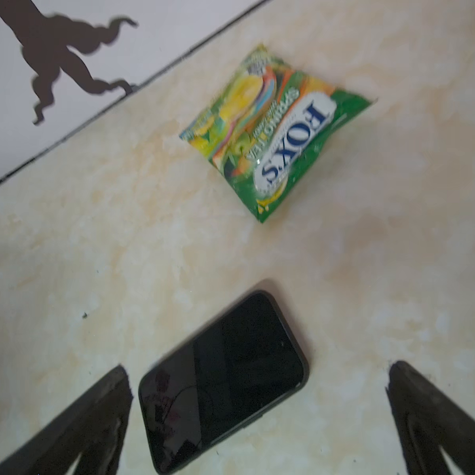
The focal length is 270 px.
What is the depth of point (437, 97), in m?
0.216
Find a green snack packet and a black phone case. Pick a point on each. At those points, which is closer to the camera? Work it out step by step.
Green snack packet: at (263, 131), depth ≈ 24.9 cm
Black phone case: at (252, 418), depth ≈ 19.6 cm
Depths: 19.6 < 24.9
Closer: black phone case
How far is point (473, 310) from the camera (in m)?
0.168
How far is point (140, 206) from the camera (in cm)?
32.4
